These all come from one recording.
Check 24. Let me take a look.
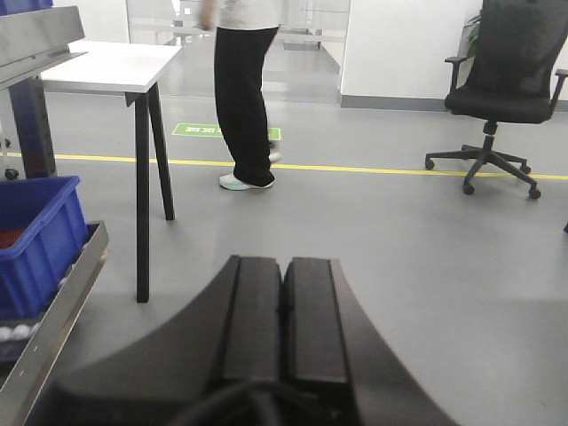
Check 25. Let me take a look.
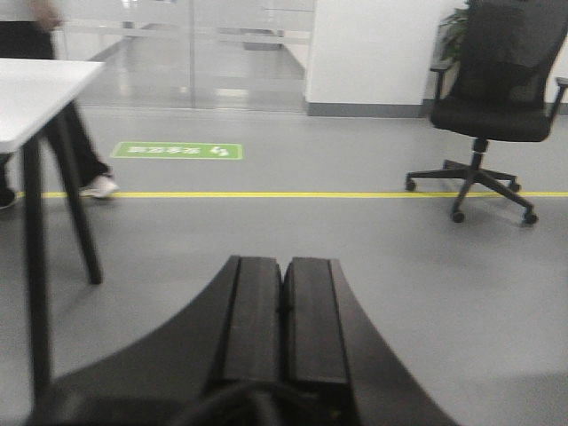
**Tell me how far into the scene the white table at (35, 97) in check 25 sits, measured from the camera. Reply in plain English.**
0.91 meters from the camera.

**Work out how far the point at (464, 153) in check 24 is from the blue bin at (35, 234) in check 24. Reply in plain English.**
The distance is about 2.29 meters.

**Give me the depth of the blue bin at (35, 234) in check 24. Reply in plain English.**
Maybe 0.90 meters.

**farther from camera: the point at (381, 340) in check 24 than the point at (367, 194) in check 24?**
no

